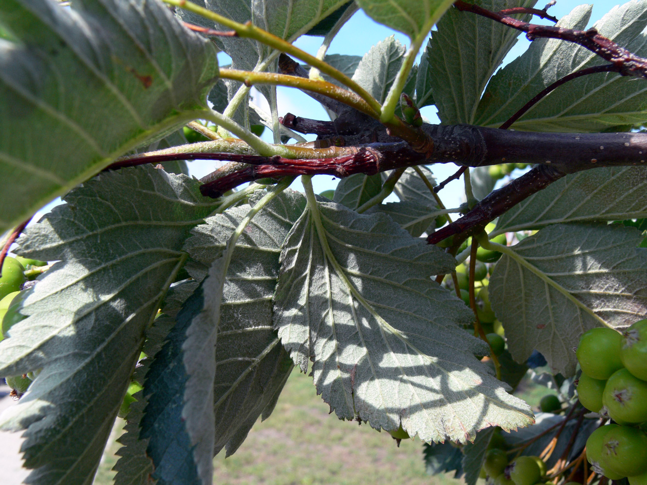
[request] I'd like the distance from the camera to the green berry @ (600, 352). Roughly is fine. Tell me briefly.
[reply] 0.14 metres, roughly.
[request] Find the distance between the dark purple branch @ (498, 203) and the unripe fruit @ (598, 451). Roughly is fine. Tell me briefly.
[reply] Just about 0.07 metres.
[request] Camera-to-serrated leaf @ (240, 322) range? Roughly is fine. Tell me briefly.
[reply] 0.14 metres from the camera.
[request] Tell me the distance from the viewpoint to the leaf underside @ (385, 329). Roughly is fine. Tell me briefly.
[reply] 0.14 metres, roughly.
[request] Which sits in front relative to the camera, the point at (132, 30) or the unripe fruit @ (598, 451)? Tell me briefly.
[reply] The point at (132, 30), I think.
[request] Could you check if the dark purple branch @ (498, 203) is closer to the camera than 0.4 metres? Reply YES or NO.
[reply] YES.
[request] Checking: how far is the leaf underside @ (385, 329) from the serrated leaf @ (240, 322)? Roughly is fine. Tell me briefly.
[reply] 0.04 metres
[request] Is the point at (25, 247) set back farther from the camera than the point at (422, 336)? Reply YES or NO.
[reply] NO.
